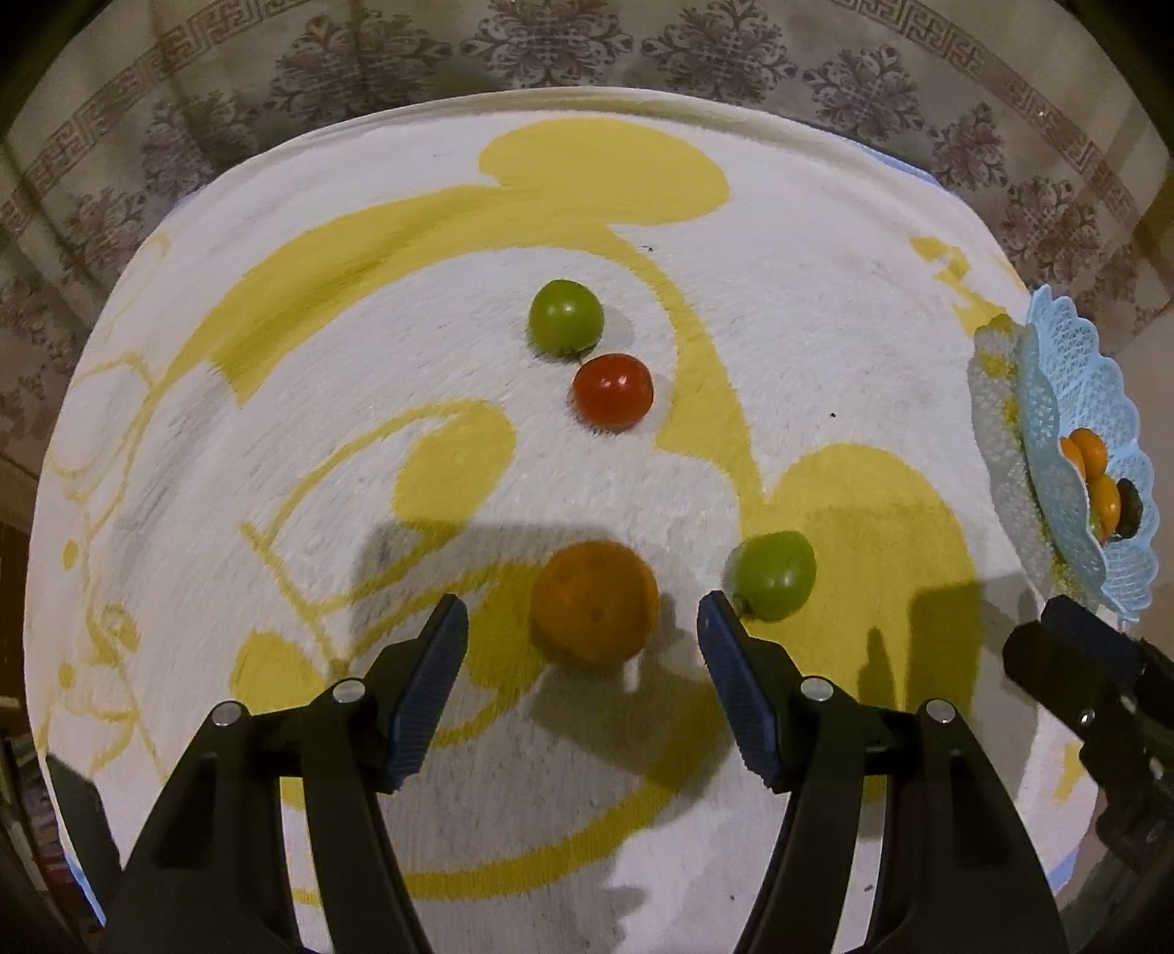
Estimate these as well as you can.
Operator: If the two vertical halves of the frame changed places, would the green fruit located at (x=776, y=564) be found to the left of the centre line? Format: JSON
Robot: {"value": "yes"}
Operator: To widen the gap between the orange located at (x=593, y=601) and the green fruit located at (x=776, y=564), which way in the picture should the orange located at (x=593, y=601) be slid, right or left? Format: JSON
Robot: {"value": "left"}
